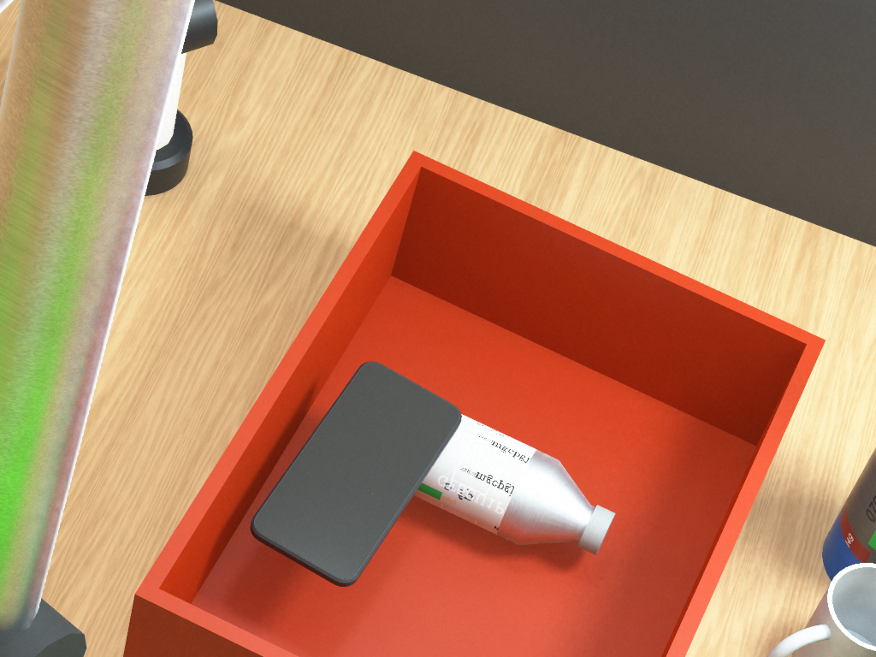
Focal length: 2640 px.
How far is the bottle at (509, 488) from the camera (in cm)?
169.3
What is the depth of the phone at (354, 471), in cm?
168.6
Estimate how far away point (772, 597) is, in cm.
174.0
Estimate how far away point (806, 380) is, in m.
1.70
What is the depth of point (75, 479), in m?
1.69
